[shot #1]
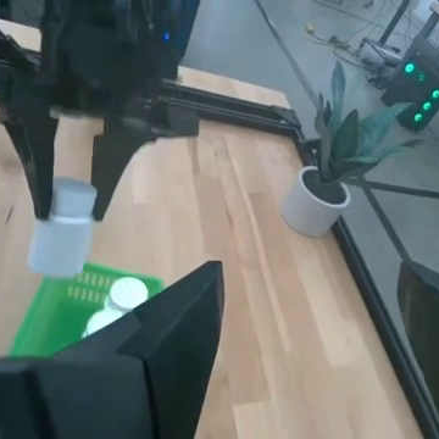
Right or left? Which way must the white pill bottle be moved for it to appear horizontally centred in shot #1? right
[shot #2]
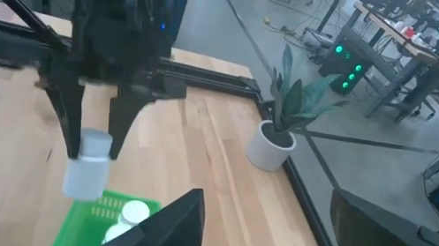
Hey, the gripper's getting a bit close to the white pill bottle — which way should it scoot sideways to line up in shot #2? left
